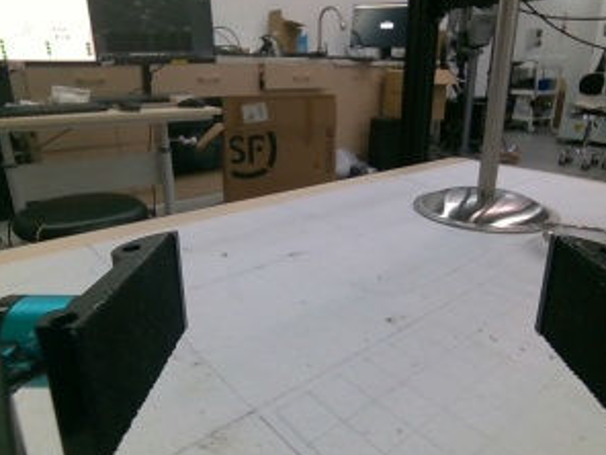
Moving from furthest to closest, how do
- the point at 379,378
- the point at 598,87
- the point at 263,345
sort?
the point at 598,87 → the point at 263,345 → the point at 379,378

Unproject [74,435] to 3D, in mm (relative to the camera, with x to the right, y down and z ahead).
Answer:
(-34, 31, 67)

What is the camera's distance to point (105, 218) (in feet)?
3.539

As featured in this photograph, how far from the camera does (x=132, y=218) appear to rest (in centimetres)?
112.7

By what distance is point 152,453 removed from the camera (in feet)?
0.568

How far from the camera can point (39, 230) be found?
1.013 m

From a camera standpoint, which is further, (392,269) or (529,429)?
(392,269)

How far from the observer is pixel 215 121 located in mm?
2213

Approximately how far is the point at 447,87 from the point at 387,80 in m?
0.440

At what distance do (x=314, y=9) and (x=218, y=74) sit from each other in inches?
44.45

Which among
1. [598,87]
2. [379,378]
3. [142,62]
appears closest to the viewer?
[379,378]

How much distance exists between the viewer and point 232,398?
7.97 inches

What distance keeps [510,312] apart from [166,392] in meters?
0.206

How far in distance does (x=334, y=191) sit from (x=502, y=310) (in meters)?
0.298

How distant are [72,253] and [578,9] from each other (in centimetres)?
478.7

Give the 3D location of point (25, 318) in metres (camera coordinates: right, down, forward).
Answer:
(-0.046, 0.015, 0.074)

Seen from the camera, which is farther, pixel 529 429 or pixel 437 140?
pixel 437 140

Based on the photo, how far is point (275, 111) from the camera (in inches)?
75.92

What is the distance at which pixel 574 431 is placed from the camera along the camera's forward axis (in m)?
0.181

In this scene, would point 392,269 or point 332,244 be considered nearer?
point 392,269

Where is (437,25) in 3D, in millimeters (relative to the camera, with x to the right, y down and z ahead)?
(432, -647, 1411)

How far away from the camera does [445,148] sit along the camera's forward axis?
3738 mm

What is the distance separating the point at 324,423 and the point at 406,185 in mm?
430
